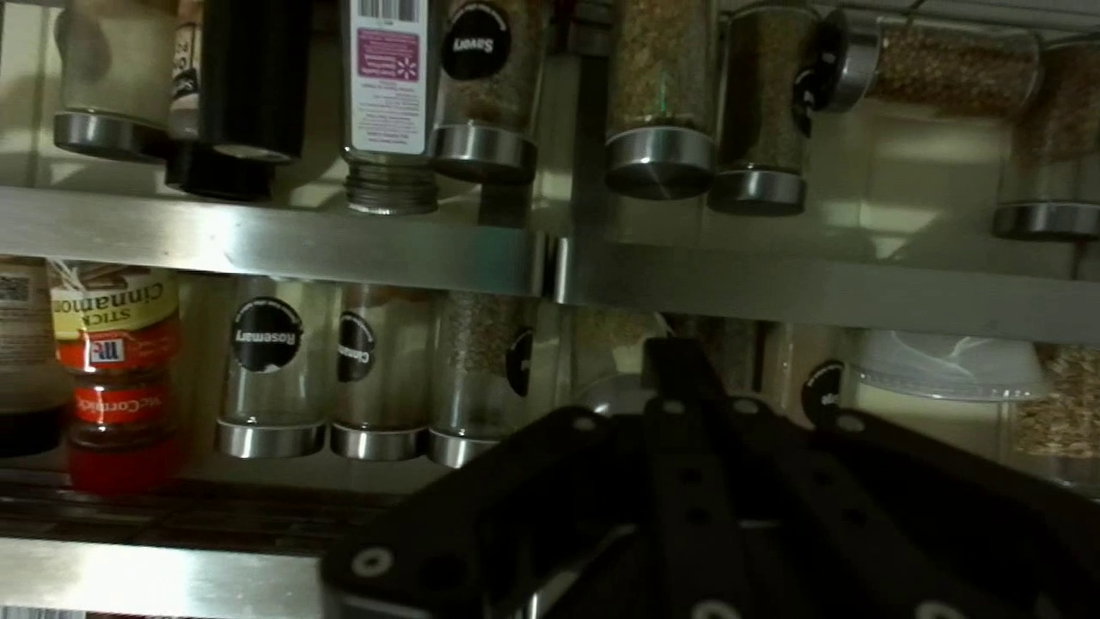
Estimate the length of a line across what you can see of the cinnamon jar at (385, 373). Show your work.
Real size ≈ 4.0 cm
Edge pixels: (337, 370), (430, 377)
Size in the image = √((430 - 337)² + (377 - 370)²) = 93 px
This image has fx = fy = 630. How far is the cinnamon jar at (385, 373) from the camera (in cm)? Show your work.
Depth = focal length · real size / size in the image = 630 · 4.0 / 93 = 27.1 cm
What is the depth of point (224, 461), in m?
0.310
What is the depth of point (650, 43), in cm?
23.6
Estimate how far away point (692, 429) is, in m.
0.118
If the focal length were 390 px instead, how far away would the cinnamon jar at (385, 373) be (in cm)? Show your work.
Depth = focal length · real size / size in the image = 390 · 4.0 / 93 = 16.8 cm
